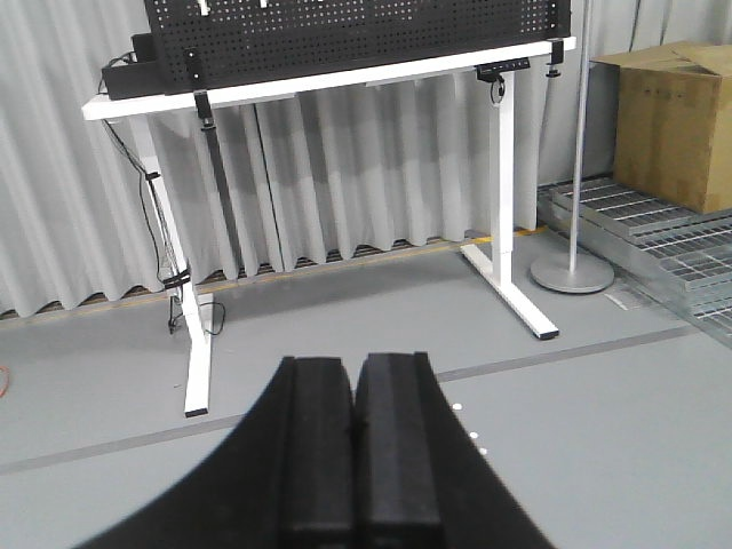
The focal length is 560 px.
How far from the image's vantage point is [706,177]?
182.2 cm

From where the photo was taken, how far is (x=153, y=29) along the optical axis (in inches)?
48.10

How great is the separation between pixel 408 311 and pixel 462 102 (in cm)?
83.4

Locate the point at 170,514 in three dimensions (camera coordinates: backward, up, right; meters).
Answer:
(-0.074, -0.034, -0.024)

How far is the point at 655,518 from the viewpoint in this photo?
1.121 meters

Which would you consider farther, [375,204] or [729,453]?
[375,204]

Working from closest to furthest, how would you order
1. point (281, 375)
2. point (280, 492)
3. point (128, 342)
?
point (280, 492), point (281, 375), point (128, 342)

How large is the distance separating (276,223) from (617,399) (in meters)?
1.282

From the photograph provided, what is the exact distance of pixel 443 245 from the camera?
233.1 cm

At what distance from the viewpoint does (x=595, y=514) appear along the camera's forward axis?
1.149 m

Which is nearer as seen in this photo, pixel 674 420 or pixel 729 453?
pixel 729 453

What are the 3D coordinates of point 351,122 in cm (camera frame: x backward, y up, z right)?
(-211.2, 47.9, -0.8)

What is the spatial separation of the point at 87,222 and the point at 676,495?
76.48 inches

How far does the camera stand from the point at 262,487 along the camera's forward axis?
0.081m

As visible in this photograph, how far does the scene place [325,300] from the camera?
2.057 m

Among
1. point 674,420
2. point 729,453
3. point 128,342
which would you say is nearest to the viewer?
point 729,453

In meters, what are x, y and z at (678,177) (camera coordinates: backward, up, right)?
(-1.930, 0.248, 1.102)

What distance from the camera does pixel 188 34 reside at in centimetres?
124.1

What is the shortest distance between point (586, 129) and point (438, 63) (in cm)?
134.6

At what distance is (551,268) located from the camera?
2.034 meters

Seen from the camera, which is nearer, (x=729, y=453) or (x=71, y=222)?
(x=729, y=453)

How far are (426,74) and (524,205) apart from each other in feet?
3.647

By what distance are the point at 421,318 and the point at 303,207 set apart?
0.637 m
